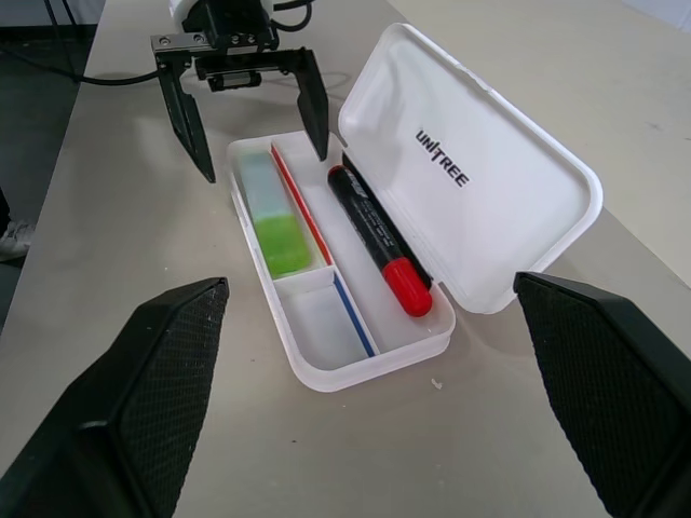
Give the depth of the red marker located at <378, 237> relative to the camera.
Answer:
25.2 cm
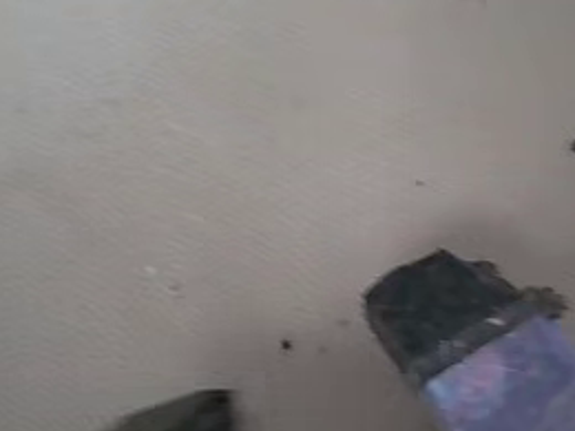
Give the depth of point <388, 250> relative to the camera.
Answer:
11.1 cm
